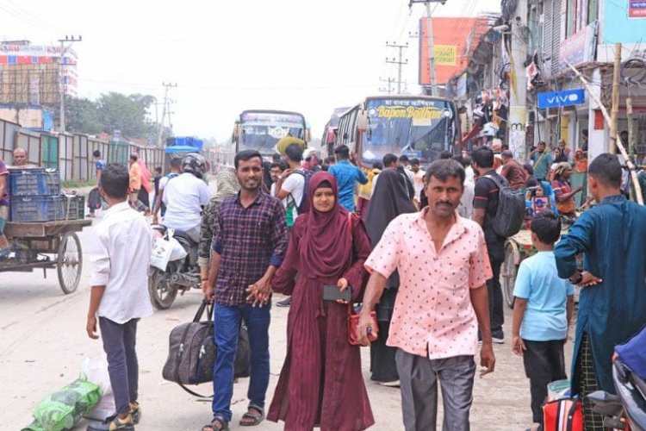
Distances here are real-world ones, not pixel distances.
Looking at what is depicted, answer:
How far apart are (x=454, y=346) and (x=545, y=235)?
1.45 m

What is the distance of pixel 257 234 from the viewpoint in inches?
216

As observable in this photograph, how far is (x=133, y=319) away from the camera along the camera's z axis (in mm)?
5312

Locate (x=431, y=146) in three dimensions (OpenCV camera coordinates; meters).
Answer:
(2.62, -1.65, 20.64)

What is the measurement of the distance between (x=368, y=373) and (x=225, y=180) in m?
2.52

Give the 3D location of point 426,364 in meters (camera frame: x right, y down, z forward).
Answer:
(0.52, 0.75, 4.32)

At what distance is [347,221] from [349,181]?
606 centimetres

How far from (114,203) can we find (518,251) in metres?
5.48

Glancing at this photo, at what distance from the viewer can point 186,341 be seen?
18.2 ft

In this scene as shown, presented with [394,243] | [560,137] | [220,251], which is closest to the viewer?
[394,243]

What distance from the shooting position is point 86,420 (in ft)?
18.7

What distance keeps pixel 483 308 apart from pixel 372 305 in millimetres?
570

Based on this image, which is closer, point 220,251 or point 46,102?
point 220,251

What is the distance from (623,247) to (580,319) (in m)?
0.45

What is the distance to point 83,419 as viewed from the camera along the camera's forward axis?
5738 mm

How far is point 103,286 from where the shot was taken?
16.9ft

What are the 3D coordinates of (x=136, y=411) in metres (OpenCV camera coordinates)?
(-1.25, 1.31, 5.75)

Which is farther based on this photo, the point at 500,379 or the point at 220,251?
the point at 500,379

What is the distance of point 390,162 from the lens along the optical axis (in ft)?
41.5

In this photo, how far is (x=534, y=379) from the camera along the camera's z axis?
527 centimetres

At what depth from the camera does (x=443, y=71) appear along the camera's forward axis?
60656 millimetres

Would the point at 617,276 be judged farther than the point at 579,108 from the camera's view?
No

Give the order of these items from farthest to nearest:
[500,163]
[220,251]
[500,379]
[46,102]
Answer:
[46,102] → [500,163] → [500,379] → [220,251]
